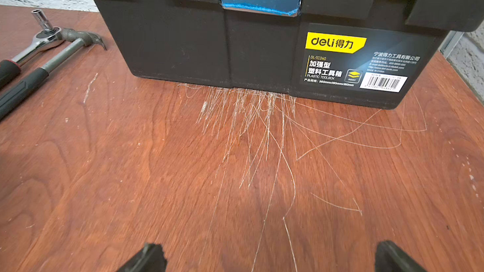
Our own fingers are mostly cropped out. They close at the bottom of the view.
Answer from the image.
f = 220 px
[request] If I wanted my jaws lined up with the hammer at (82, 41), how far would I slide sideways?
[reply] Left by 258 mm
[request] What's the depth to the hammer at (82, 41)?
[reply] About 295 mm
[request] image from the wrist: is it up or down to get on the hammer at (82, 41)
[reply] Up
